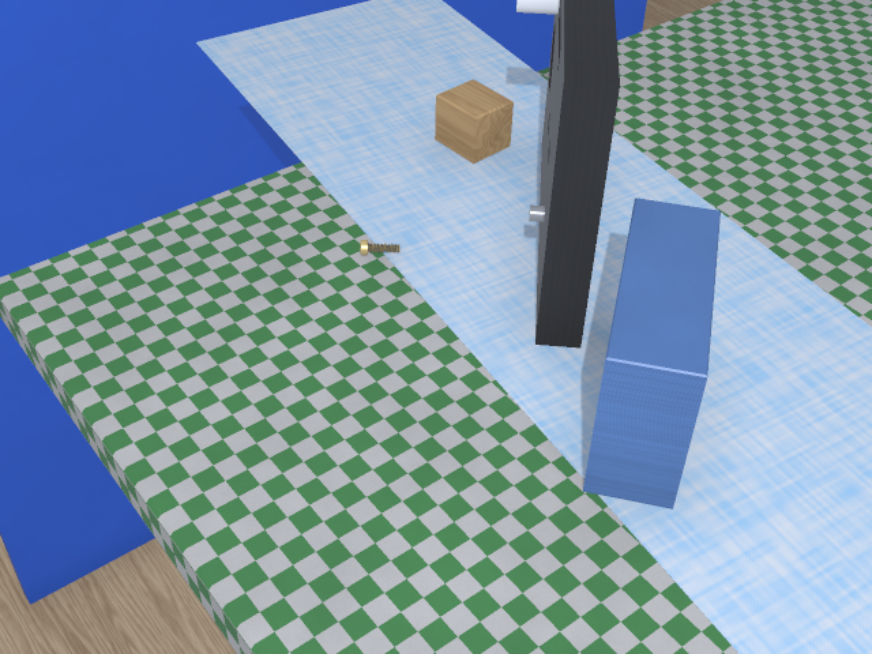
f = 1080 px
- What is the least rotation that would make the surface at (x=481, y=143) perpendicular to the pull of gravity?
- ~90°.
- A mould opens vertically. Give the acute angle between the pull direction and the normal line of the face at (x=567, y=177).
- ~90°.
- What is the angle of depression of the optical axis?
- ~42°.
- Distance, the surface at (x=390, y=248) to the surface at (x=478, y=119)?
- ~11.8 cm.
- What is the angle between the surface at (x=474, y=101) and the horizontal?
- ~0°.
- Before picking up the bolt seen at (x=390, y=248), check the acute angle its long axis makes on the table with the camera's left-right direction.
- ~1°.
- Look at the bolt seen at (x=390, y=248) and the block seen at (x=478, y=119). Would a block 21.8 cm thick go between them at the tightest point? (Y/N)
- N.
